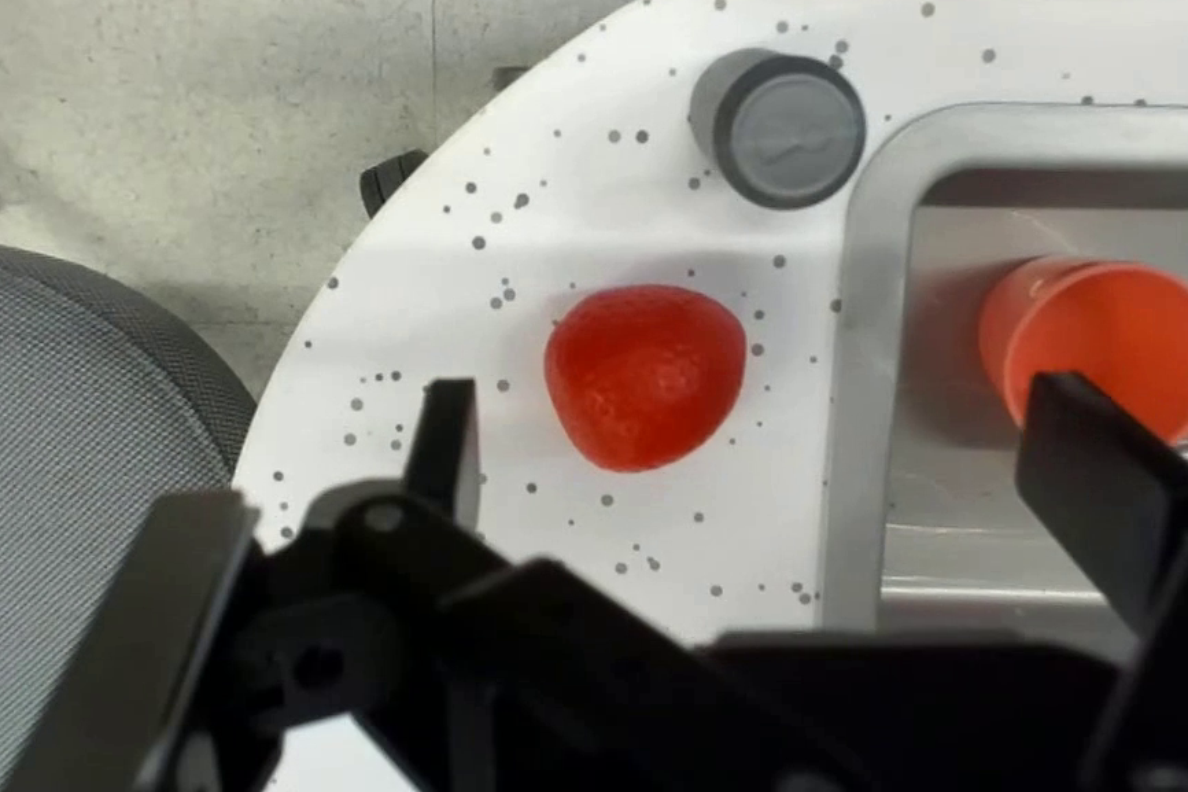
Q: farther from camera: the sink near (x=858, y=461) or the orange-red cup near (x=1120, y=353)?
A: Looks like the orange-red cup.
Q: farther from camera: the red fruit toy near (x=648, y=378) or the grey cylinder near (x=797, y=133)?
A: Looks like the red fruit toy.
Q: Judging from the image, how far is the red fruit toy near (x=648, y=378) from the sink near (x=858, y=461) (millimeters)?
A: About 68 millimeters, straight-line.
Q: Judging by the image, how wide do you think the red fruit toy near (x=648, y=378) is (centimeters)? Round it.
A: I'd estimate 4 centimeters.
